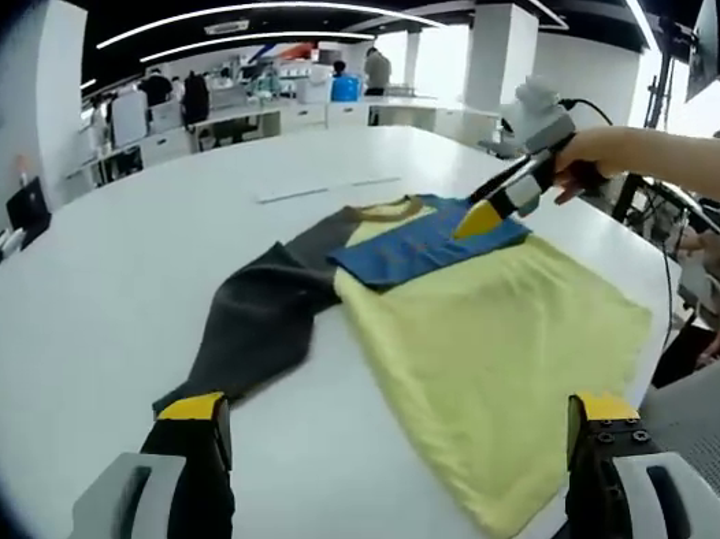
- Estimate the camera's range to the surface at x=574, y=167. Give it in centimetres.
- 23.9 centimetres.
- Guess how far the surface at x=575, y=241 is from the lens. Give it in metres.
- 0.404 metres.
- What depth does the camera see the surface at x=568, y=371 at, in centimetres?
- 20.5 centimetres.
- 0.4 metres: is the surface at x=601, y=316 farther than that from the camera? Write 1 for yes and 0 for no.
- 0
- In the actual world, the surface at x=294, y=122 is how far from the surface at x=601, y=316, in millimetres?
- 2410 millimetres.
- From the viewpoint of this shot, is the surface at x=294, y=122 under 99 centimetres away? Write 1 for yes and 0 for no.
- 0
